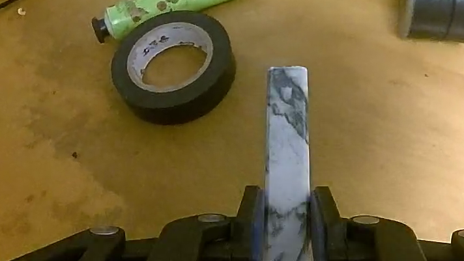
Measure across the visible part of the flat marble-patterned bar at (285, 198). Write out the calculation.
Physical size ~ 1.1 cm
Endpoints: (264, 198), (309, 198)
Size in the image = 309 - 264 = 45 px
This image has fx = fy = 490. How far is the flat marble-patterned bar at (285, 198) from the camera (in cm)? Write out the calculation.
Depth = focal length * physical size / size in the image = 490 * 1.1 / 45 = 12.0 cm
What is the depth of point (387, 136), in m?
0.252
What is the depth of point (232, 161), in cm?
25.2
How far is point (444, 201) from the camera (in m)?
0.228
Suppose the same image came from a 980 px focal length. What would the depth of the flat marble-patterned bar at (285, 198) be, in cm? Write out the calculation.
Depth = focal length * physical size / size in the image = 980 * 1.1 / 45 = 24.0 cm
